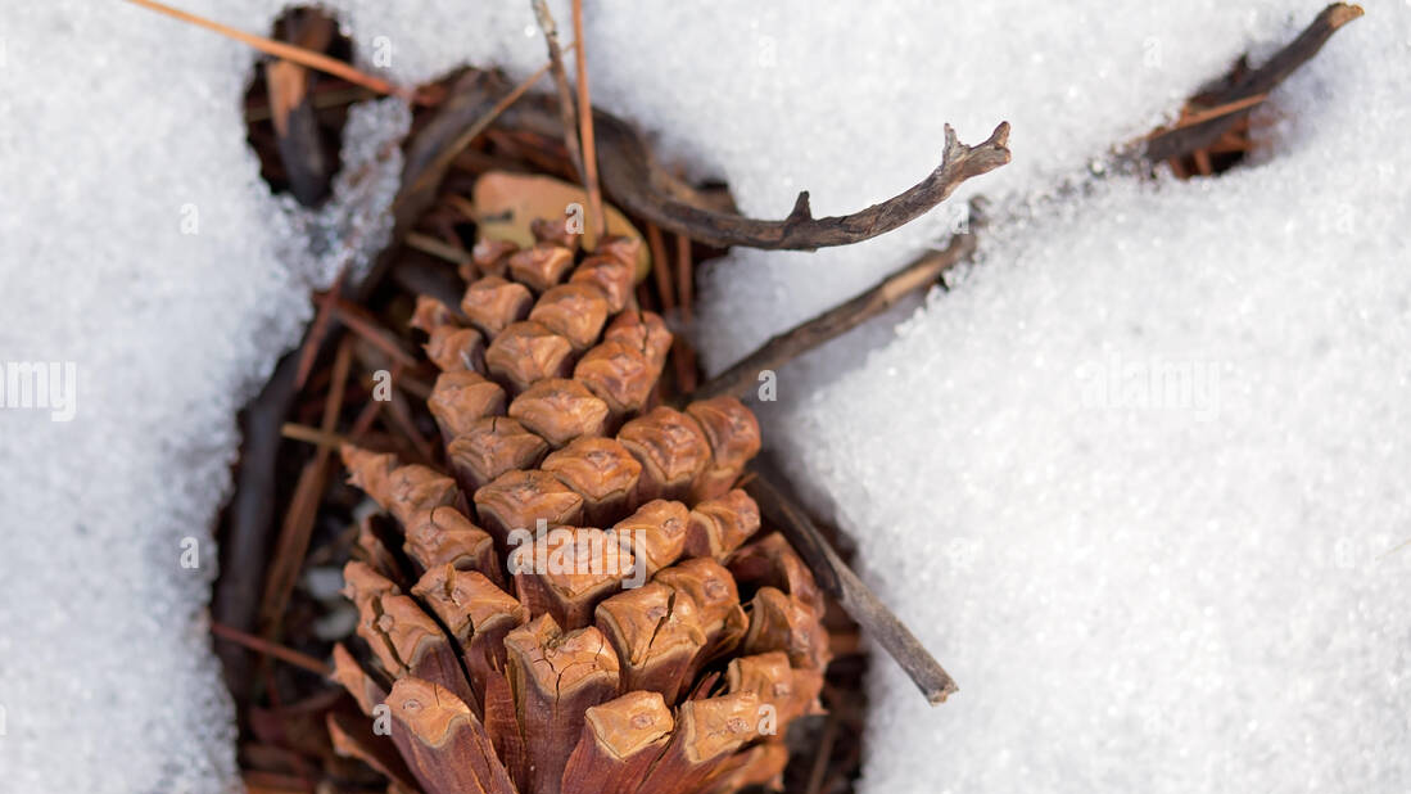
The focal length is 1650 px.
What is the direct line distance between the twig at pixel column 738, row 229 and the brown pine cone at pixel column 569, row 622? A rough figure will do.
0.07 meters
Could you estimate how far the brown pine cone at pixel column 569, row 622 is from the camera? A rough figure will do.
0.21 meters
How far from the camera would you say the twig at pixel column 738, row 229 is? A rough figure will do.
0.24 meters
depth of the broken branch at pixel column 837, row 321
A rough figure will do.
0.26 meters
